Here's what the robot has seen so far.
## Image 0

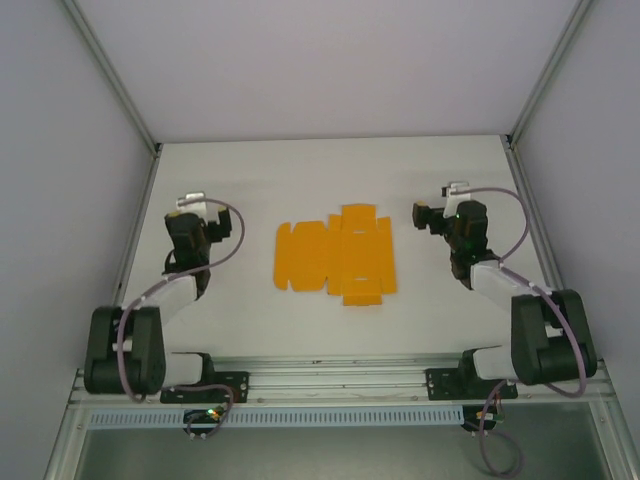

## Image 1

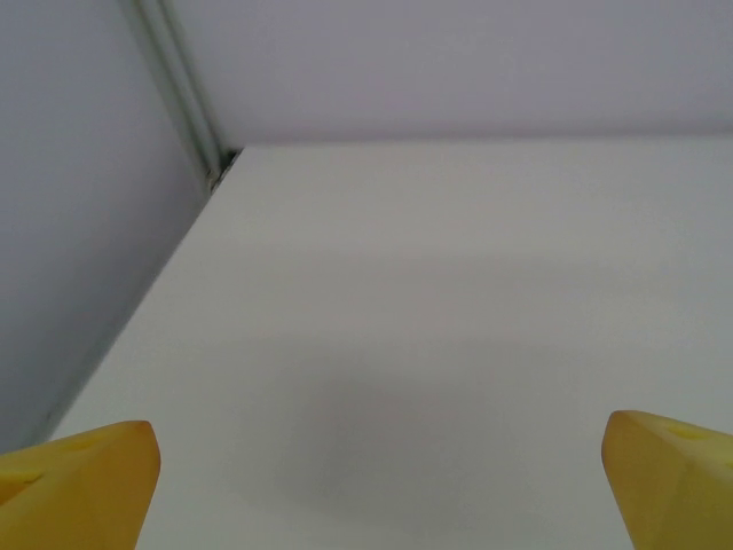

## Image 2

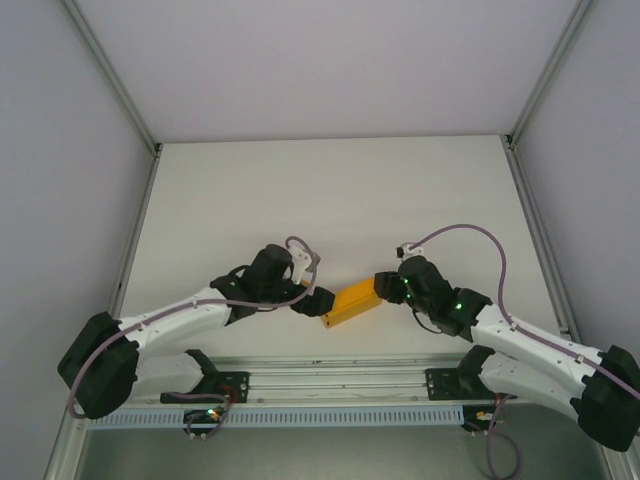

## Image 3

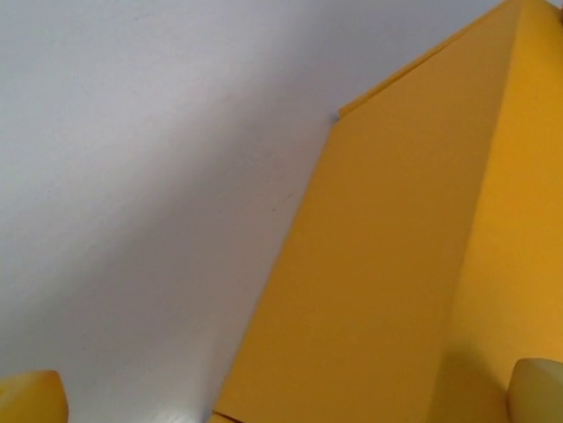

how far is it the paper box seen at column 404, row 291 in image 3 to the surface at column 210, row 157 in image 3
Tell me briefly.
Estimated: 11.0 cm.
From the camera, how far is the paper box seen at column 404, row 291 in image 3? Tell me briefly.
That's 11.1 cm.
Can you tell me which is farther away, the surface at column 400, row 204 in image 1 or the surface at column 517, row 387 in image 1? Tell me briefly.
The surface at column 400, row 204 in image 1 is further.
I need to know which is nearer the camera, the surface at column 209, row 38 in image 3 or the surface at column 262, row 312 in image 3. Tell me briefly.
The surface at column 262, row 312 in image 3.
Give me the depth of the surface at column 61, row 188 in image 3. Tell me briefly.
16.3 cm or so.
